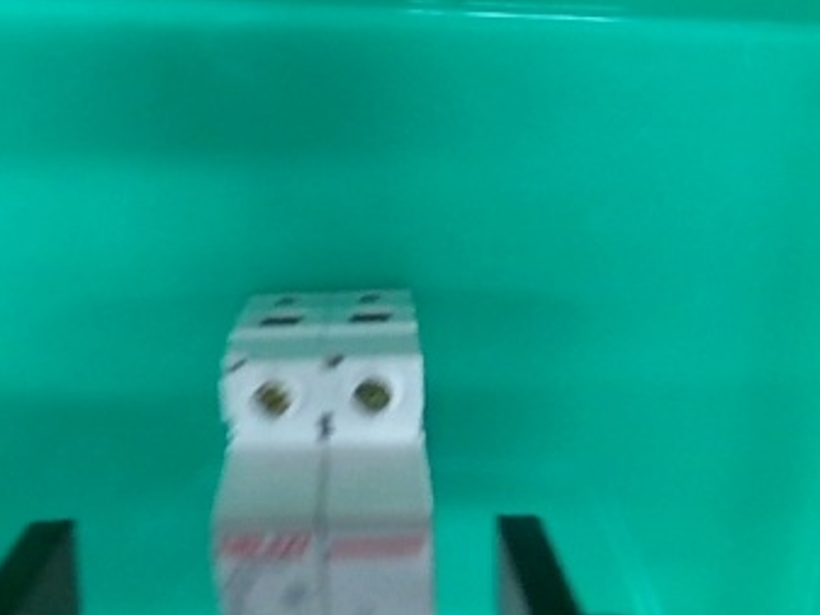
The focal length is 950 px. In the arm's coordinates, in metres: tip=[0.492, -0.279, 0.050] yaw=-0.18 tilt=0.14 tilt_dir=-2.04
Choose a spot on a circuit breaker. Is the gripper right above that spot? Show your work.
Circuit breaker: at (322, 523)
Where the gripper would land: (284, 552)
Offset right in the image ≈ 0.007 m
Offset up in the image ≈ 0.012 m
Image right, in the arm's axes = (cos(yaw), sin(yaw)) = (cos(-0.18), sin(-0.18)) = (0.984, -0.179)
Image up, in the arm's axes = (-sin(yaw), cos(yaw)) = (0.179, 0.984)
Move = offset right × image right + offset up × image up = 0.007 × (0.984, -0.179) + 0.012 × (0.179, 0.984) = (0.009, 0.011) m
New position = tip + move = (0.492, -0.279) + (0.009, 0.011) = (0.501, -0.268) m
Distance to move = √(0.009² + 0.011²) = 0.014 m
Lined up (within 0.02 m)? 0.014 < 0.02, so yes
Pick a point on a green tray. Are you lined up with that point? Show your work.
Green tray: at (726, 171)
Where the gripper would land: (284, 552)
Offset right in the image ≈ 0.089 m
Offset up in the image ≈ 0.057 m
Image right, in the arm's axes = (cos(yaw), sin(yaw)) = (cos(-0.18), sin(-0.18)) = (0.984, -0.179)
Image up, in the arm's axes = (-sin(yaw), cos(yaw)) = (0.179, 0.984)
Move = offset right × image right + offset up × image up = 0.089 × (0.984, -0.179) + 0.057 × (0.179, 0.984) = (0.098, 0.040) m
New position = tip + move = (0.492, -0.279) + (0.098, 0.040) = (0.590, -0.239) m
Distance to move = √(0.098² + 0.040²) = 0.106 m
Lined up (within 0.02 m)? 0.106 ≥ 0.02, so no
